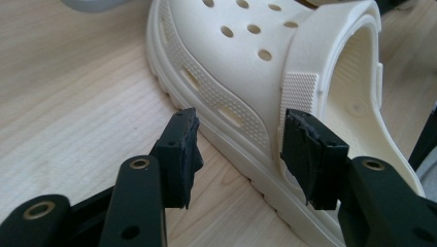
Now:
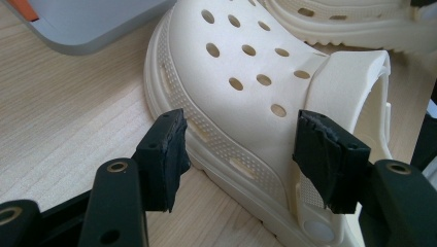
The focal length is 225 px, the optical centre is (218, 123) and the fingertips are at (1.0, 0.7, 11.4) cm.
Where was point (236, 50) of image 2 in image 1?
[230, 3]
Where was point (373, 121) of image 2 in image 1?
[364, 82]
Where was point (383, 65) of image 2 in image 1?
[367, 12]
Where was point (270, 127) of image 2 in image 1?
[256, 71]
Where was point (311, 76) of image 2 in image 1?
[298, 26]
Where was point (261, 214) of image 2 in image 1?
[250, 171]
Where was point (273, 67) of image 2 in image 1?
[264, 18]
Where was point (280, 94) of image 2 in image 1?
[268, 40]
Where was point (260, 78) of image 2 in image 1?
[250, 27]
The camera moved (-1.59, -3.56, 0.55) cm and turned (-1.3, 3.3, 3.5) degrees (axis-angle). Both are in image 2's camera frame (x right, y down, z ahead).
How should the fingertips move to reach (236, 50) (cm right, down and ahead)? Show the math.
In image 1: (230, 3)
Lens distortion: small
Without the rotation = (230, 3) rotated by (1.3, -3.3, -3.5) degrees = (210, -4)
Shift in y = -4 - 50 = -54 px
Pixels from centre = -4 - 123 = -127 px
Depth = (focal length * move down - pixels from centre * move ahead) / shift = (225 * (-3.56) - (-127) * 0.55) / (-54) = (-801 - (-69.85)) / (-54) = -731.15 / (-54) = 13.5 cm
Right of the camera = (x - centre x) * depth / focal length = (236 - 218) * 13.5 / 225 = 1.1 cm
Down from the camera = (y - centre y) * depth / focal length = (50 - 123) * 13.5 / 225 = -4.4 cm
Offset = (right, down, depth) - fingertips = (1.1, -4.4, 13.5) - (1.0, 0.7, 11.4) = (0.1, -5.1, 2.1) cm
Would closing now pinch that exact spot? no
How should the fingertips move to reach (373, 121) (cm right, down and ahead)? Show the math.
In image 1: (364, 82)
Lens distortion: small
Without the rotation = (364, 82) rotated by (1.3, -3.3, -3.5) degrees = (344, 70)
Shift in y = 70 - 121 = -51 px
Pixels from centre = 70 - 123 = -53 px
Depth = (focal length * move down - pixels from centre * move ahead) / shift = (225 * (-3.56) - (-53) * 0.55) / (-51) = (-801 - (-29.15)) / (-51) = -771.85 / (-51) = 15.1 cm
Right of the camera = (x - centre x) * depth / focal length = (373 - 218) * 15.1 / 225 = 10.4 cm
Down from the camera = (y - centre y) * depth / focal length = (121 - 123) * 15.1 / 225 = -0.1 cm
Offset = (right, down, depth) - fingertips = (10.4, -0.1, 15.1) - (1.0, 0.7, 11.4) = (9.4, -0.8, 3.7) cm
Would closing now pinch that exact spot? no
